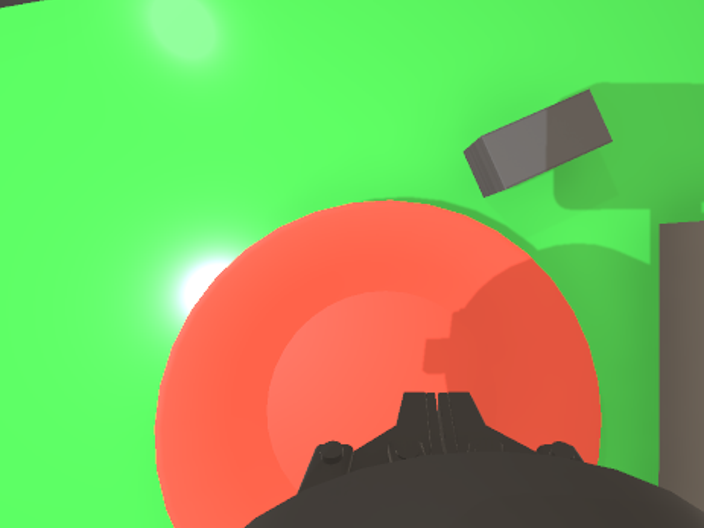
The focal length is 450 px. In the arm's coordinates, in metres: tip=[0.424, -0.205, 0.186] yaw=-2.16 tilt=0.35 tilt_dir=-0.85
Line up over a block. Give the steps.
Block: pixel (537, 143)
Spot straight below the gripper: (398, 336)
Error right in the picture: about 0.056 m
Error up in the picture: about 0.084 m
Picture right, in the arm's axes = (cos(yaw), sin(yaw)) = (cos(-2.16), sin(-2.16)) = (-0.556, -0.831)
Picture up, in the arm's axes = (-sin(yaw), cos(yaw)) = (0.831, -0.556)
Move = error right * picture right + error up * picture up = 0.056 * (-0.556, -0.831) + 0.084 * (0.831, -0.556) = (0.039, -0.093) m
New position = tip + move = (0.424, -0.205) + (0.039, -0.093) = (0.463, -0.298) m
Length of the move = sqrt(0.039^2 + (-0.093)^2) = 0.101 m
Already lined up (within 0.02 m)? 0.101 >= 0.02, so no
